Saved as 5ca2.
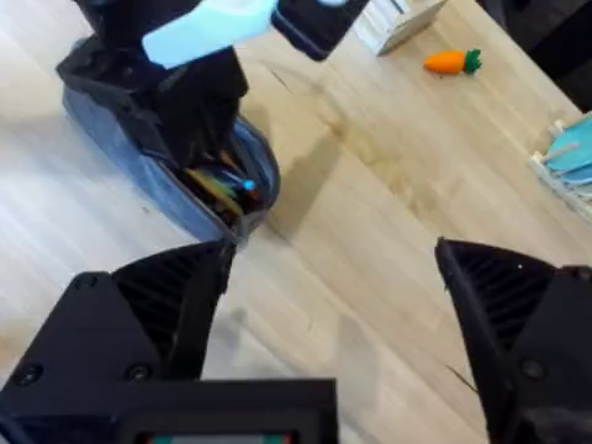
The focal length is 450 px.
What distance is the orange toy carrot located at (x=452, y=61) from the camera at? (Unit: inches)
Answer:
22.4 in.
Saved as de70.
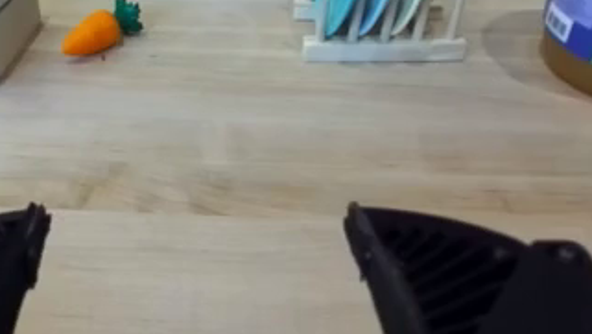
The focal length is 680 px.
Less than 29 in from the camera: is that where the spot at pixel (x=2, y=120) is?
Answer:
Yes.
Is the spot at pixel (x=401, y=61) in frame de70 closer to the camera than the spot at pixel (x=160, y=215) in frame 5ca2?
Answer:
No.
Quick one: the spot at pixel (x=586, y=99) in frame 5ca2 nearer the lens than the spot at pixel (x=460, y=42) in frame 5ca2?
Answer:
No.
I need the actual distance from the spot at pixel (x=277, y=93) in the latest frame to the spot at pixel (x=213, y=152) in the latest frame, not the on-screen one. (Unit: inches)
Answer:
3.3 in.
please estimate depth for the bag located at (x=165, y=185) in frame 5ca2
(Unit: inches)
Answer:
16.4 in.
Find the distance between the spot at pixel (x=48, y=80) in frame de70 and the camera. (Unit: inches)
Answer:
19.3 in.
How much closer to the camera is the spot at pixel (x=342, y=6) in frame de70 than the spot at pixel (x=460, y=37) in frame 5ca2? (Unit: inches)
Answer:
4.2 in.
